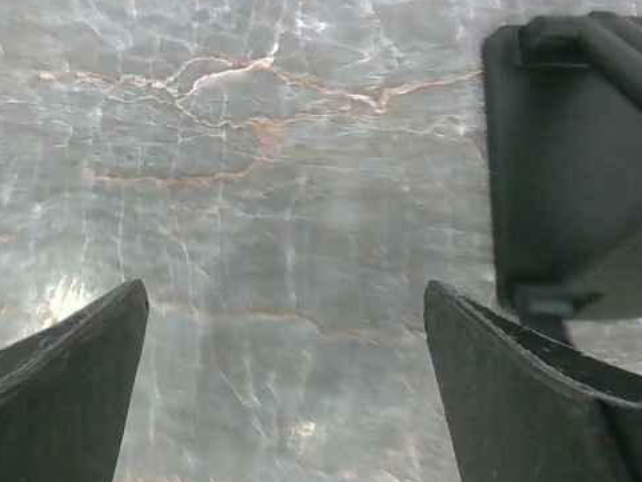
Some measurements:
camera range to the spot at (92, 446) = 11cm
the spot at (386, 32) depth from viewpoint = 21cm
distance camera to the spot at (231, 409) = 20cm
